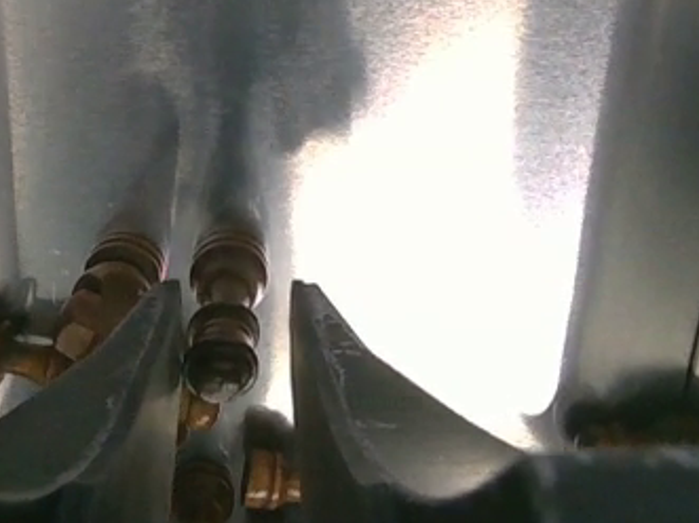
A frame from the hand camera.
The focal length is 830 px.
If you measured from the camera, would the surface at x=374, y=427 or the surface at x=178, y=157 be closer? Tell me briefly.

The surface at x=374, y=427, by the look of it.

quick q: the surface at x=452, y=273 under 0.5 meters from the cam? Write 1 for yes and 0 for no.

1

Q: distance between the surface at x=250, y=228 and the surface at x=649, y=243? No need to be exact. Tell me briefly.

About 0.09 meters.

